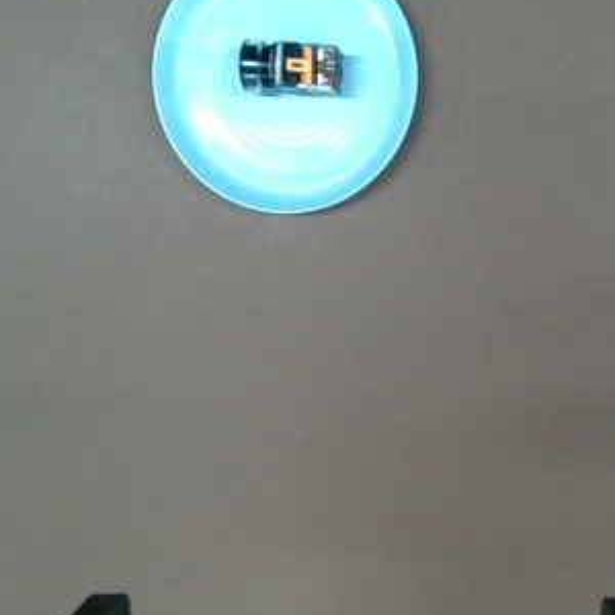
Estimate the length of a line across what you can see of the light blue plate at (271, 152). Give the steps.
True size: about 18.6 cm
Opposite edges: (152, 74), (417, 74)
Apparent size = 417 - 152 = 265 px
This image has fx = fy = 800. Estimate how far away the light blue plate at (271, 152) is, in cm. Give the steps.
Distance = focal length * true size / apparent size = 800 * 18.6 / 265 = 56.2 cm
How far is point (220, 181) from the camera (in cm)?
57.3
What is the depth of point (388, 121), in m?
0.561
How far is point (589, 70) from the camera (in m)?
0.556
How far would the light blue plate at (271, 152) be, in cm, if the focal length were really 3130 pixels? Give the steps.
Distance = focal length * true size / apparent size = 3130 * 18.6 / 265 = 219.7 cm
